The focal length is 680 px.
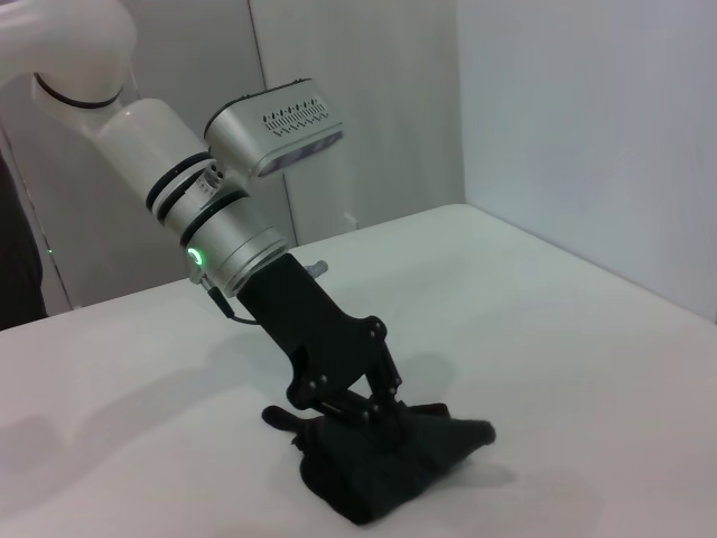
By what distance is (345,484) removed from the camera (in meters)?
0.43

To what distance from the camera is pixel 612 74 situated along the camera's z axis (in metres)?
0.60

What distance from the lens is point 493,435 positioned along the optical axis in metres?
0.45

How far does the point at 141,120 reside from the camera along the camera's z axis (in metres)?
0.43

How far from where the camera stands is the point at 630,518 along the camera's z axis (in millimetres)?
403

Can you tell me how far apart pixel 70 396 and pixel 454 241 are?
43.2 centimetres

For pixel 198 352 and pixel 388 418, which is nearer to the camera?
pixel 388 418

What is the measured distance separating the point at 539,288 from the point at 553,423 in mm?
203

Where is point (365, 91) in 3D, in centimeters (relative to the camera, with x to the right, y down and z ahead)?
(0.1, -40.5, 152.6)

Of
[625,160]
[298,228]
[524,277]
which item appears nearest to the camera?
[625,160]

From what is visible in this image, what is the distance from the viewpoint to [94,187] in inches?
73.70

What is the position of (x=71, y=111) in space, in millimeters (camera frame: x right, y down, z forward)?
(-186, -101, 433)

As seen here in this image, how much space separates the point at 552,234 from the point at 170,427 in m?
0.45

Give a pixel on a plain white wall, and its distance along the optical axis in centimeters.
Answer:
(594, 124), 63.8 centimeters

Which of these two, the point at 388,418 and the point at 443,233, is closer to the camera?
the point at 388,418

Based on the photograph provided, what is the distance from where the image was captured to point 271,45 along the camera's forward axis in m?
1.95

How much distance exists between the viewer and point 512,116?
0.75 metres

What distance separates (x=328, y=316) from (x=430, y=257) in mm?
345
